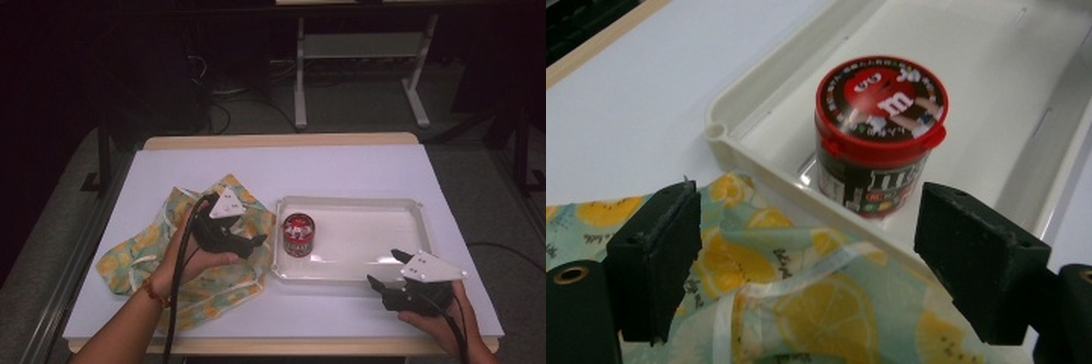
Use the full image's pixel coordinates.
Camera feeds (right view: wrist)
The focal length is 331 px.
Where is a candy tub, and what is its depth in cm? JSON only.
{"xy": [879, 137], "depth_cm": 15.0}
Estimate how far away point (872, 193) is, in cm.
18.1
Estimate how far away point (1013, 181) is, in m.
0.216
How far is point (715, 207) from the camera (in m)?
0.177
